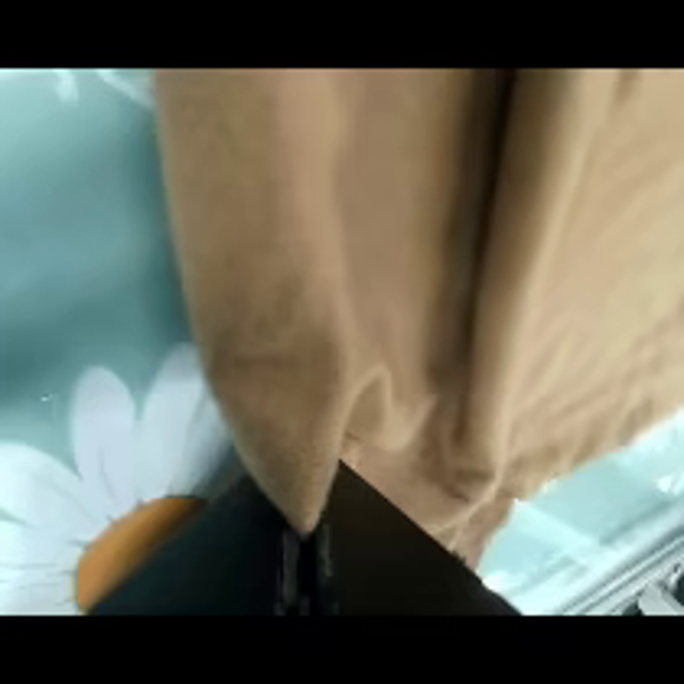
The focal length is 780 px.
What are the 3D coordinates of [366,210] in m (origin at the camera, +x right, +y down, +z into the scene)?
(0.005, -0.029, 0.175)

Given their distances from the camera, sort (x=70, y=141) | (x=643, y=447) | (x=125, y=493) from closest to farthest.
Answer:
(x=70, y=141), (x=125, y=493), (x=643, y=447)

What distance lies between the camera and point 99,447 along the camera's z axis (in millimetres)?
168

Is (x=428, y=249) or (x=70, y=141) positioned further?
(x=428, y=249)

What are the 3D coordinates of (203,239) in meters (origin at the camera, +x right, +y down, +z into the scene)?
(-0.027, -0.020, 0.151)

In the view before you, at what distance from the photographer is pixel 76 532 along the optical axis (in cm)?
17.6

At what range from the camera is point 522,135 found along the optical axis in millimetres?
195

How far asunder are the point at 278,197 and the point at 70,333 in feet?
0.16

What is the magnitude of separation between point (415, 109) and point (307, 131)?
0.03 meters

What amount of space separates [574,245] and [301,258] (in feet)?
0.40

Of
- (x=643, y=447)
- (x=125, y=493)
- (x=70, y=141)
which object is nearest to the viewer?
(x=70, y=141)

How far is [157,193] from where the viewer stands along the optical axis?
14.6 cm

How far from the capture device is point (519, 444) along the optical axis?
1.003 feet

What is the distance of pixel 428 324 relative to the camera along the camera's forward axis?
0.705 feet

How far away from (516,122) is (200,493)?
0.12 meters

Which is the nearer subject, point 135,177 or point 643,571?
point 135,177

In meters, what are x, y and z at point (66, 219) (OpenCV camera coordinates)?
(-0.048, -0.022, 0.136)

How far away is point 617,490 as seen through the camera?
0.42m

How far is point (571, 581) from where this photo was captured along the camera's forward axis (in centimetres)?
45.9

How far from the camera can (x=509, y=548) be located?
363 millimetres

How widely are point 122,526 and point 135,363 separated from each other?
0.05m

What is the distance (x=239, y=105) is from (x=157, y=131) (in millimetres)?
15

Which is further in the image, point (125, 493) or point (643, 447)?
point (643, 447)
